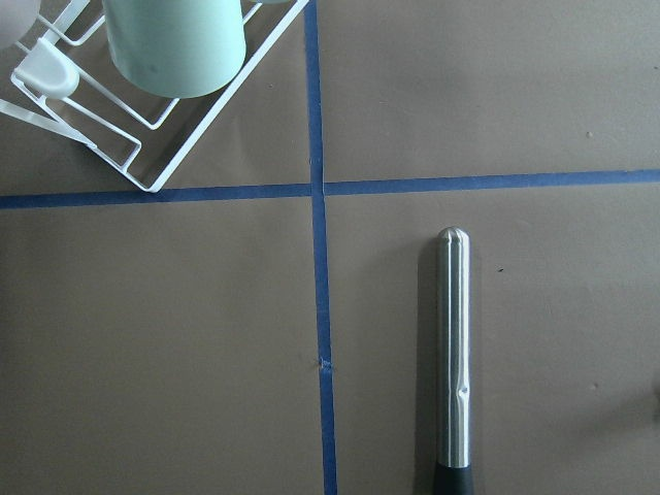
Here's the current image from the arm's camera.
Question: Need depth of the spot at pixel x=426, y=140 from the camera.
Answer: ~14.1 inches.

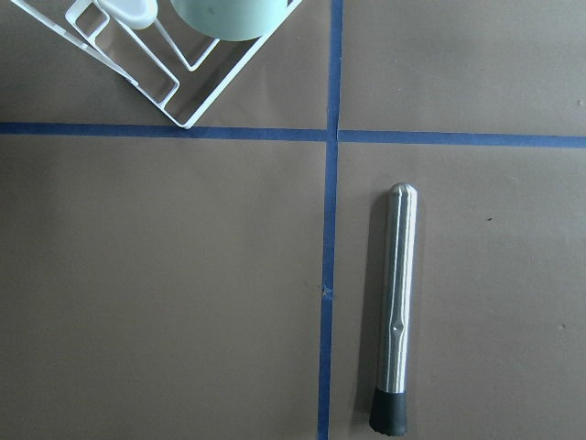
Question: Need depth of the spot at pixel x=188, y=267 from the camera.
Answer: ~14.2 inches.

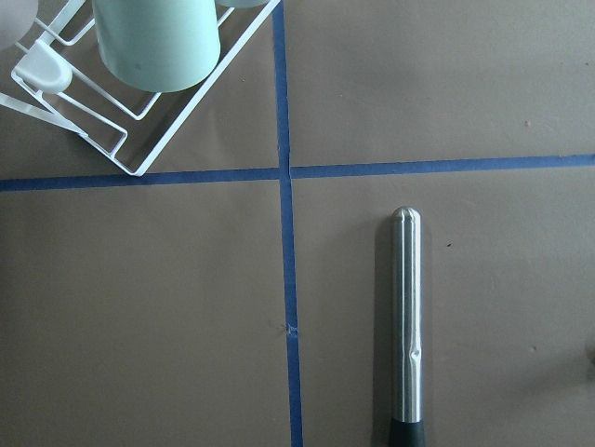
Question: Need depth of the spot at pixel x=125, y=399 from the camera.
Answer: ~14.3 inches.

